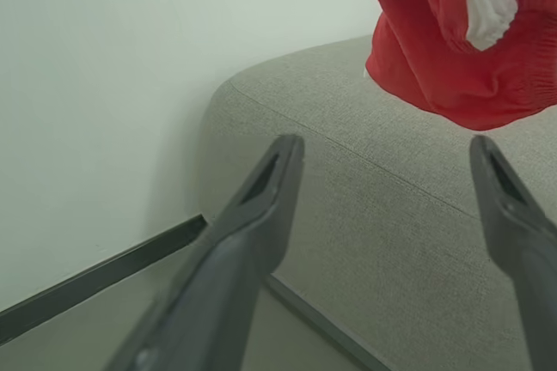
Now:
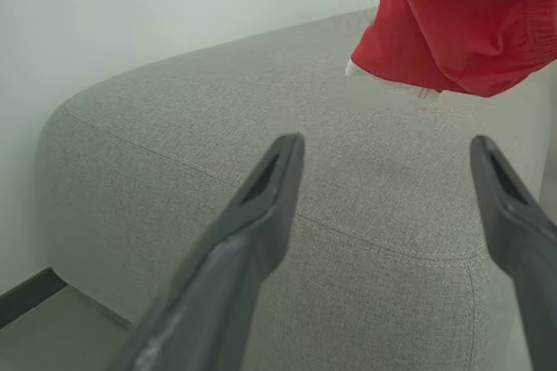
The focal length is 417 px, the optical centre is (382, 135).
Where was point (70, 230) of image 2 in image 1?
[222, 187]
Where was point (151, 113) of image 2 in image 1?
[299, 95]
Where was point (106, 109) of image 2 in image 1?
[262, 88]
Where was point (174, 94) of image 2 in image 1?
[317, 81]
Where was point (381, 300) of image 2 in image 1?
[493, 276]
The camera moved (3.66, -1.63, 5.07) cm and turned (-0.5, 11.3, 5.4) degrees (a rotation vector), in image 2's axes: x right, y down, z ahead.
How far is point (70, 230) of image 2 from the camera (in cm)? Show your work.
Same point in image 1: (222, 187)
Lens distortion: too large to triangulate
Depth ~ 44.5 cm
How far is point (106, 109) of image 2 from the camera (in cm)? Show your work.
Same point in image 1: (262, 88)
Lens distortion: too large to triangulate
Depth ~ 43.3 cm
